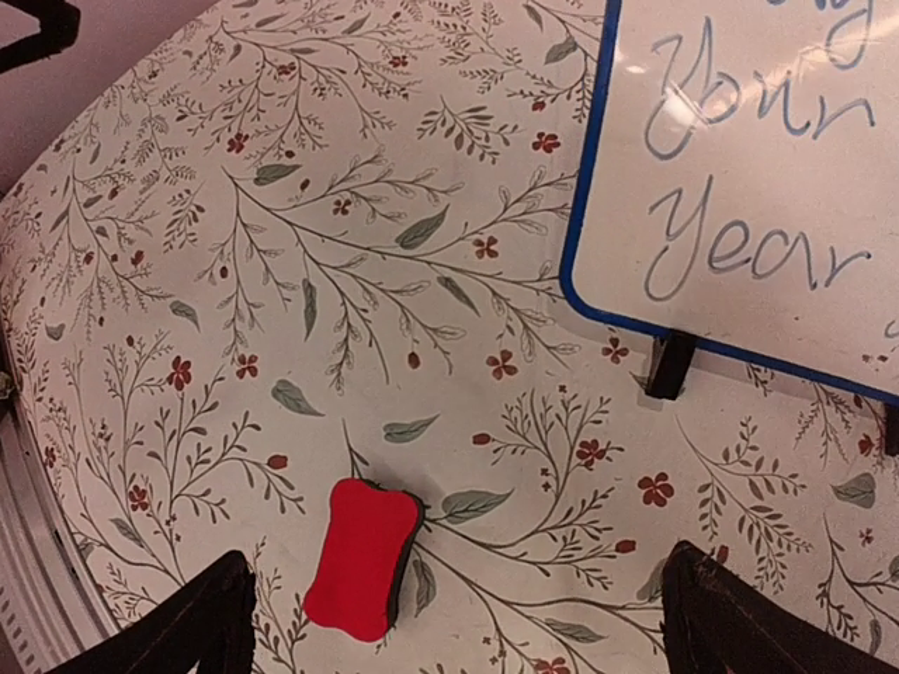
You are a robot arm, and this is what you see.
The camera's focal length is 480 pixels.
Suppose a toss meant for the blue strip hit the red eraser instead. Did it go wide to the left or right of the target, as seen by the camera?
left

Turn this picture upside down. Is the red eraser then on the left or right of the blue strip?
right

